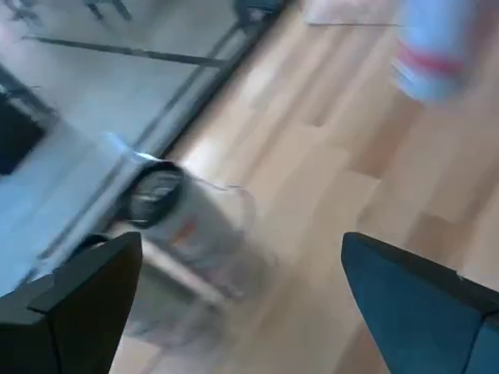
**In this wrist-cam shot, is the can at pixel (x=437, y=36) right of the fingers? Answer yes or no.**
Yes.

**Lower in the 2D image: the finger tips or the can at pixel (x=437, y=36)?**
The finger tips.

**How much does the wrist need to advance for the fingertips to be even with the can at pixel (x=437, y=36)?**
Approx. 15 centimeters.

